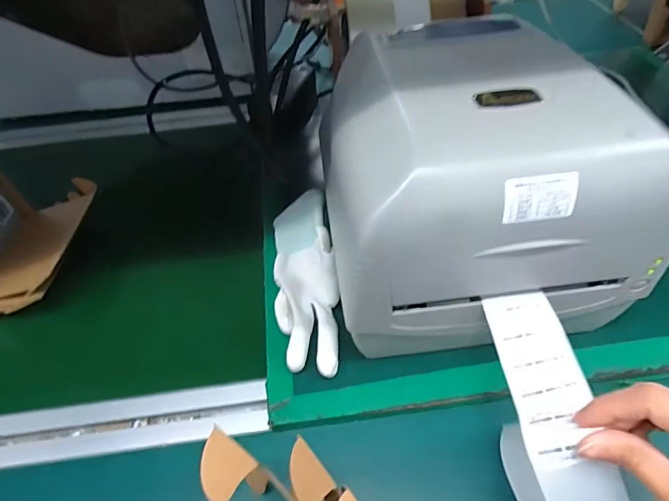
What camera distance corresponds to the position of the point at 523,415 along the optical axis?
0.833 ft

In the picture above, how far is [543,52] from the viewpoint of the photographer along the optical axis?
27.8 cm

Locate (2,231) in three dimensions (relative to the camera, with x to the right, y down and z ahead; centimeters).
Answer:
(-34.6, -2.0, 43.4)

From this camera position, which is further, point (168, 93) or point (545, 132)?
point (168, 93)

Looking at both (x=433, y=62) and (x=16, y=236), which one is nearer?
(x=433, y=62)

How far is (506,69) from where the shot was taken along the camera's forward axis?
26.9 centimetres

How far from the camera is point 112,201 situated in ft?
1.465

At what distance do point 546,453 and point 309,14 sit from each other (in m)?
0.464

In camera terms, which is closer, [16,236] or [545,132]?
[545,132]

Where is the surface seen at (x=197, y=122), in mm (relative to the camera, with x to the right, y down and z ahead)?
(-165, -153, 502)

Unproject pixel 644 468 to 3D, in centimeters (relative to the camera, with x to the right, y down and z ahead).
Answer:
(14.9, 10.5, 20.6)

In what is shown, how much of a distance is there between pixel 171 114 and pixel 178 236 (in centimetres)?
14.5

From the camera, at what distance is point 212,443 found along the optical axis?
0.556 feet

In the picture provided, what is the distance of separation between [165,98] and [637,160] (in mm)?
459

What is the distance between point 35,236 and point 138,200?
115 mm

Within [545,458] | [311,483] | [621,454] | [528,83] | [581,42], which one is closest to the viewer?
[311,483]

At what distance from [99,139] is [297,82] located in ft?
0.850

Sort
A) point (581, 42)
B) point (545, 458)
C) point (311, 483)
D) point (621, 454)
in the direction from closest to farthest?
point (311, 483)
point (621, 454)
point (545, 458)
point (581, 42)

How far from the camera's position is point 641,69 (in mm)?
652

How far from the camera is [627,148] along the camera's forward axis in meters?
0.231

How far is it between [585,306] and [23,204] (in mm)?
541

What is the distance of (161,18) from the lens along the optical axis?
0.695m

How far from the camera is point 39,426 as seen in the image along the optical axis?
1.138 feet
